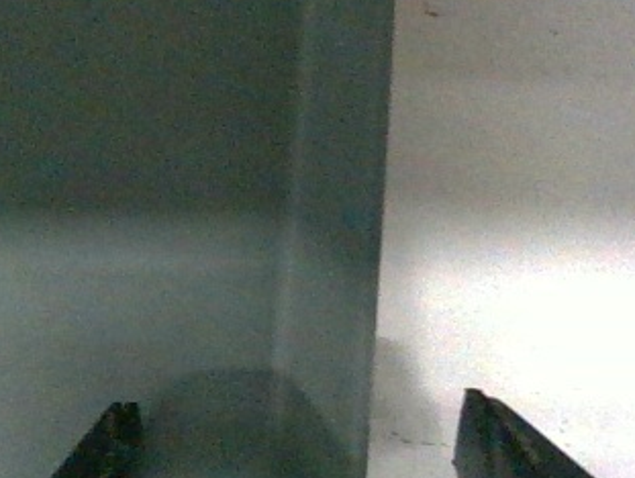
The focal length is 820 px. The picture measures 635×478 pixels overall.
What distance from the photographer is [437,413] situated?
105 mm

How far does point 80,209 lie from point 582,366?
0.071m

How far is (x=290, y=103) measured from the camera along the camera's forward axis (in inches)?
4.19

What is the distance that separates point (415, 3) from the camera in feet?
0.387

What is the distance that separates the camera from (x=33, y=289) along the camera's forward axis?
10.4 cm

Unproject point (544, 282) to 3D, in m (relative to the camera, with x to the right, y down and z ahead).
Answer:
(0.031, 0.006, 0.118)

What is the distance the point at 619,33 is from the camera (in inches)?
4.87

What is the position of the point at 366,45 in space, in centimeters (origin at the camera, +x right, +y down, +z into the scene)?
(0.6, -2.6, 11.2)

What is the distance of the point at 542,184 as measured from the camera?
0.391 feet

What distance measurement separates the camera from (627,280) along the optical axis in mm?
118

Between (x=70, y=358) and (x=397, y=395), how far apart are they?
0.042 metres

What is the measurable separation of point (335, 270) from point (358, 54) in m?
0.030

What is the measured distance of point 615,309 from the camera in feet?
0.386

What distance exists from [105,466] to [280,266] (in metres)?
0.033

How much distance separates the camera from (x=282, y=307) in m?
0.101

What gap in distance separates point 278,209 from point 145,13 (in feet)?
0.107

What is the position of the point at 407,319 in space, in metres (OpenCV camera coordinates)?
(0.011, 0.011, 0.109)
